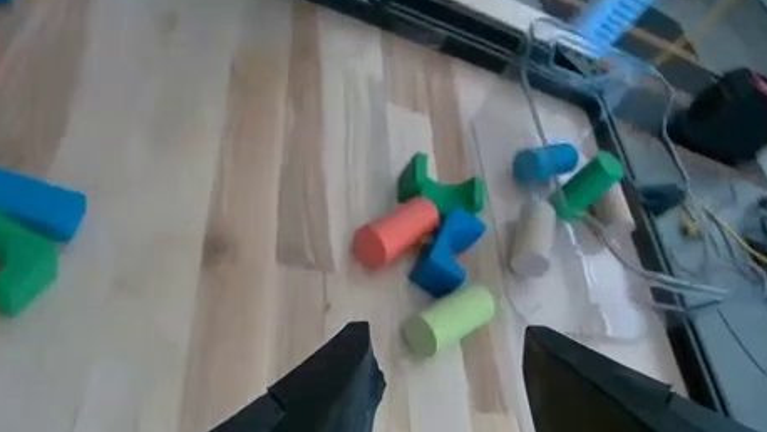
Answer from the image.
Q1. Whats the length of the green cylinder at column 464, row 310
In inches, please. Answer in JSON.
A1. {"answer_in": 2.7}

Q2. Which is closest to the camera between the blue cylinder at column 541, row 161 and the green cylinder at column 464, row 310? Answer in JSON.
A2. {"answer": "green cylinder"}

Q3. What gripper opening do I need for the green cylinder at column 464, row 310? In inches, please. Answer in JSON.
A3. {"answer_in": 1.1}

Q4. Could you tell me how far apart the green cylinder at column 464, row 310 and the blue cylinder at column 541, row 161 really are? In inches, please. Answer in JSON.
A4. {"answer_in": 7.6}

